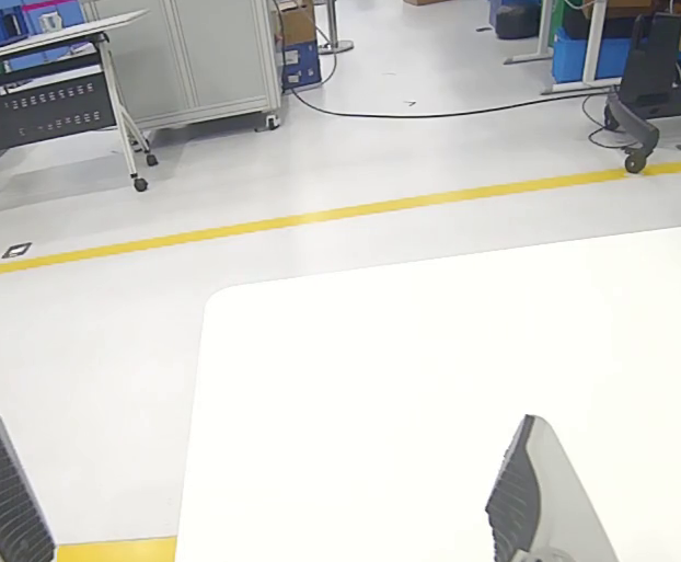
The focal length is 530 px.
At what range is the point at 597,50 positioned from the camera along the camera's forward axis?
314.6 centimetres

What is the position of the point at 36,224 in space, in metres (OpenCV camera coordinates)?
(-1.520, -0.309, 2.539)

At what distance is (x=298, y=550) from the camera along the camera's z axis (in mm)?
285

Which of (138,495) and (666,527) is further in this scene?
(138,495)

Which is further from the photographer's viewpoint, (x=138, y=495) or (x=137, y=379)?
(x=137, y=379)

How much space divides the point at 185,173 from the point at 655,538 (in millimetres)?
2813

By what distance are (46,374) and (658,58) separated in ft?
8.529

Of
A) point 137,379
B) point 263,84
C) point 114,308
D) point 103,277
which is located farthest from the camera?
point 263,84

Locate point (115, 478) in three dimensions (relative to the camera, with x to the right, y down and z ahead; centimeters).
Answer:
(-56.4, 48.7, 119.9)

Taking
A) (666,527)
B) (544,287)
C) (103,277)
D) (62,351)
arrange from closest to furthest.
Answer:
(666,527)
(544,287)
(62,351)
(103,277)

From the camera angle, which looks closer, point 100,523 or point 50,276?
point 100,523

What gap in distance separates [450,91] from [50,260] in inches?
97.33

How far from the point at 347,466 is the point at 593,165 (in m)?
2.374

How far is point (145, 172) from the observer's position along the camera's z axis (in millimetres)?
2929

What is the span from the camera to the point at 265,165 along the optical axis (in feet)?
9.183

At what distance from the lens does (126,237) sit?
2.307m

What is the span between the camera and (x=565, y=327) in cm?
43.6

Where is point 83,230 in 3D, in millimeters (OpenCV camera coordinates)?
(-1202, -253, 2411)

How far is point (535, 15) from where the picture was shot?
4.508 meters

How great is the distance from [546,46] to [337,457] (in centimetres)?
415.2

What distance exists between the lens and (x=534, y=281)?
1.607 ft

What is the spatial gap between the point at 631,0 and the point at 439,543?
349.8 cm

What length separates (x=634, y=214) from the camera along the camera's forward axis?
6.685ft
